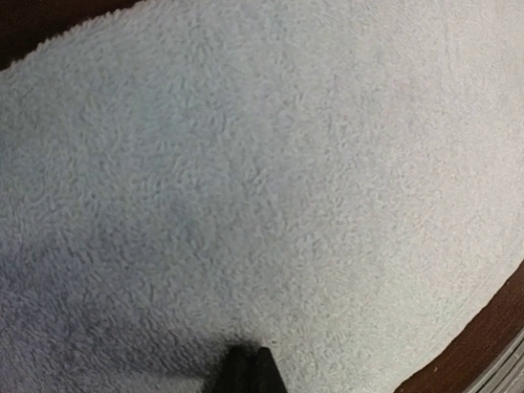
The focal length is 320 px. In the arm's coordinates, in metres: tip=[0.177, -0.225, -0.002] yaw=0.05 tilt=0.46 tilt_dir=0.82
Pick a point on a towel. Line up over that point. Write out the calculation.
Towel: pixel (289, 163)
Where the gripper would land: (248, 361)
Gap right in the picture: about 0.009 m
Gap up in the picture: about 0.062 m
Picture right, in the arm's axes = (cos(yaw), sin(yaw)) = (cos(0.05), sin(0.05)) = (0.999, 0.050)
Picture up, in the arm's axes = (-sin(yaw), cos(yaw)) = (-0.050, 0.999)
Move = gap right * picture right + gap up * picture up = 0.009 * (0.999, 0.050) + 0.062 * (-0.050, 0.999) = (0.006, 0.062) m
Target = tip + move = (0.177, -0.225) + (0.006, 0.062) = (0.183, -0.163) m
Distance to move = sqrt(0.006^2 + 0.062^2) = 0.062 m
Lined up already (within 0.02 m)? 0.062 >= 0.02, so no
